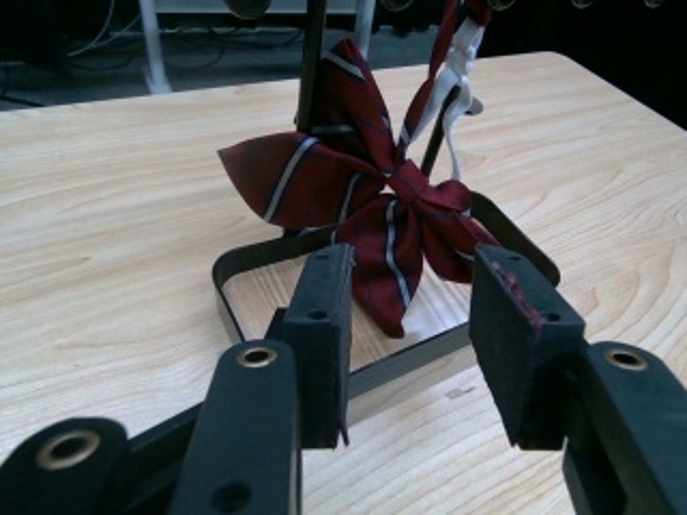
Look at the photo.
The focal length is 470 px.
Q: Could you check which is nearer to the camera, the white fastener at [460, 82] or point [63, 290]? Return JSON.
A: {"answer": "white fastener at [460, 82]"}
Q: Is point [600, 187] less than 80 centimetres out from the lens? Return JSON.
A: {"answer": true}
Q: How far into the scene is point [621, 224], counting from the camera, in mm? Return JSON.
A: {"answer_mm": 381}
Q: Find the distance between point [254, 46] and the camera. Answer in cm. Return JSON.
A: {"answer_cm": 189.6}
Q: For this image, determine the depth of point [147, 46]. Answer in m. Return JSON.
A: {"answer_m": 1.484}
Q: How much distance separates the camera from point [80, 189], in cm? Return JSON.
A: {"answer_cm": 32.6}
